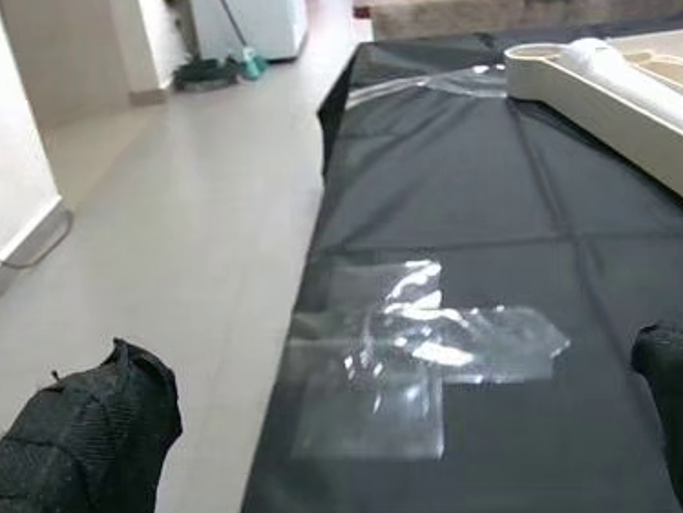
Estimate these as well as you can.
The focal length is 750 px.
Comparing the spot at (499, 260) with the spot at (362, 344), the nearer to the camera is the spot at (362, 344).
